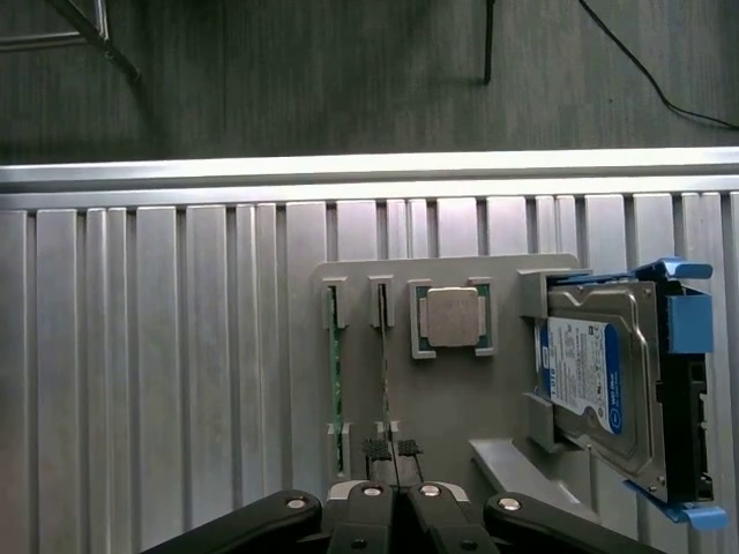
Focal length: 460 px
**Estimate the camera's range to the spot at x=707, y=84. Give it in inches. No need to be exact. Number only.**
50

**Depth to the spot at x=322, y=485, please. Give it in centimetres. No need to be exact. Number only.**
35

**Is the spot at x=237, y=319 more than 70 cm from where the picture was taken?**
nope

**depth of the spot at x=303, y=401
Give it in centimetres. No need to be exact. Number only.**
35

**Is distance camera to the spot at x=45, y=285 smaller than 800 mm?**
yep

